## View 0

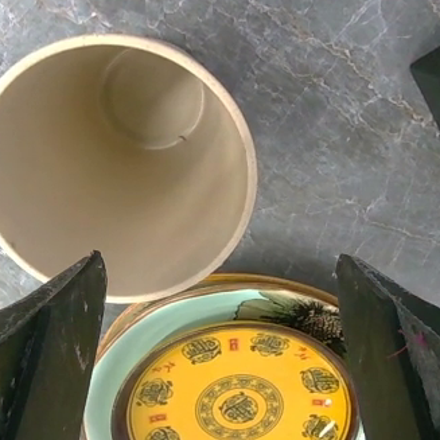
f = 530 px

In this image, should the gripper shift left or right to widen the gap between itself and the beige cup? right
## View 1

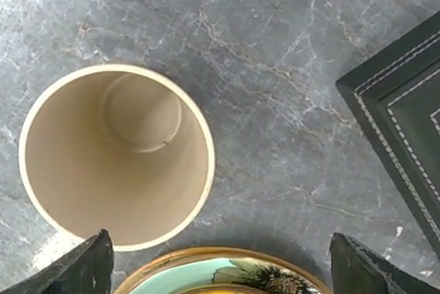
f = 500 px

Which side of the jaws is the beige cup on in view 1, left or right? left
